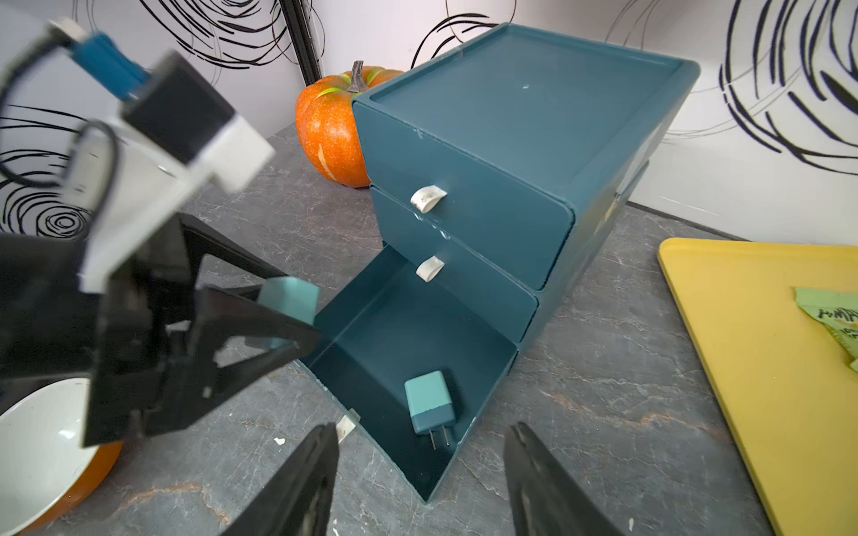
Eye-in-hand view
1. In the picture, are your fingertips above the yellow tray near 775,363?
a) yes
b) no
b
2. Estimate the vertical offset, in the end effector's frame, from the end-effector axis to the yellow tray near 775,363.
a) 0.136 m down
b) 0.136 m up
a
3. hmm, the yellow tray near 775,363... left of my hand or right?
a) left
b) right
b
